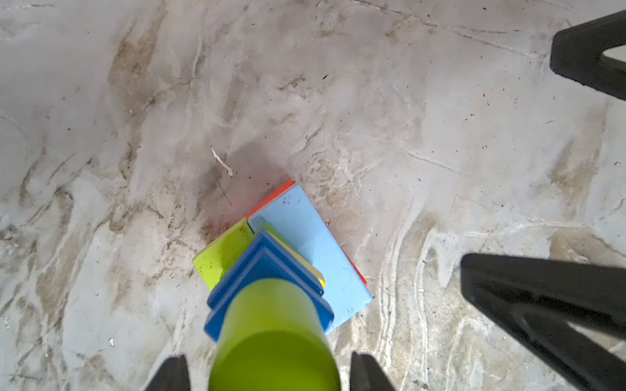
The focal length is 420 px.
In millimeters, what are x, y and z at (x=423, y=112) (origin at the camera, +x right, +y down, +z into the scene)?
(62, -45, 244)

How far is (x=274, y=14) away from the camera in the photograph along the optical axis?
0.232 m

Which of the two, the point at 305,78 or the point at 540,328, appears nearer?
the point at 540,328

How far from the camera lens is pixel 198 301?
0.784 ft

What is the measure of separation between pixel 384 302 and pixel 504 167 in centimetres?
9.9

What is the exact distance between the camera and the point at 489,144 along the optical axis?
9.82 inches

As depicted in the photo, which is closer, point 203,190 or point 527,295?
point 527,295

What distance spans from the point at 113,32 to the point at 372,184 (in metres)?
0.168

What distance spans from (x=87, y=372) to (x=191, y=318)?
0.063 meters

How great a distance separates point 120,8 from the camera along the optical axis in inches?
8.76

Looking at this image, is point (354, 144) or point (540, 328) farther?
point (354, 144)

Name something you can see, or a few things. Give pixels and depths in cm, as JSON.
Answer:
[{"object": "green cylinder", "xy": [273, 388], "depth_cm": 9.7}]

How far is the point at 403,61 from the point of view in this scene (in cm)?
24.1

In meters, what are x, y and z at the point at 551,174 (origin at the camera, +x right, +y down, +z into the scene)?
(0.134, -0.013, 0.254)

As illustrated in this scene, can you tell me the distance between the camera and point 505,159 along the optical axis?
25.1cm

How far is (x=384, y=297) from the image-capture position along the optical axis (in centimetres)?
24.9

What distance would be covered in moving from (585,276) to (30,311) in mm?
256

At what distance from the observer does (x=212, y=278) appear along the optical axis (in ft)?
0.634
